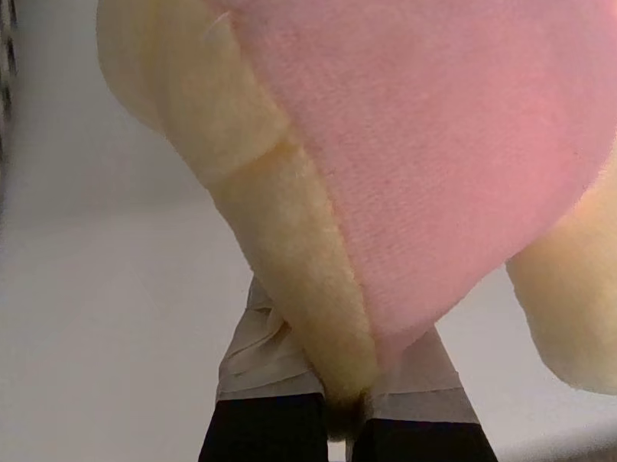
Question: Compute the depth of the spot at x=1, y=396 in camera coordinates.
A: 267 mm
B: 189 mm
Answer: B

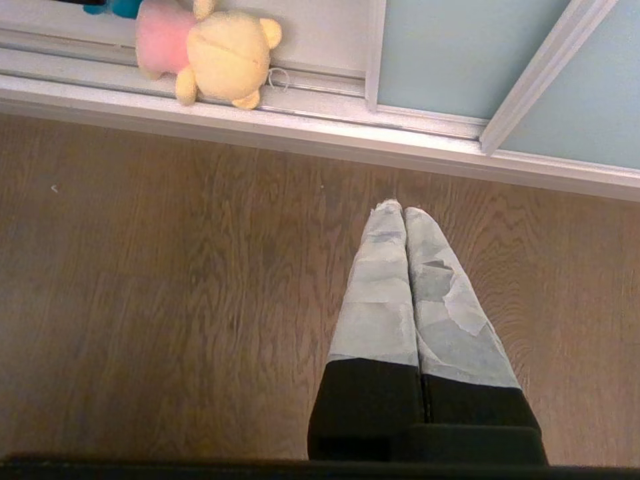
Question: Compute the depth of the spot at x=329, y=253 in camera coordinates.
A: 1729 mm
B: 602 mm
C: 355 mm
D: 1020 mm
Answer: B

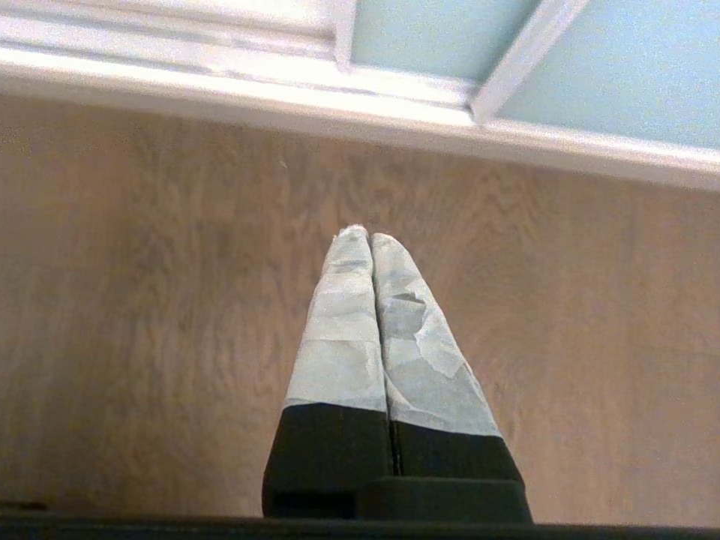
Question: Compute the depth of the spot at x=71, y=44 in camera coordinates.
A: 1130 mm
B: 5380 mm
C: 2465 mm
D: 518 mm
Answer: D

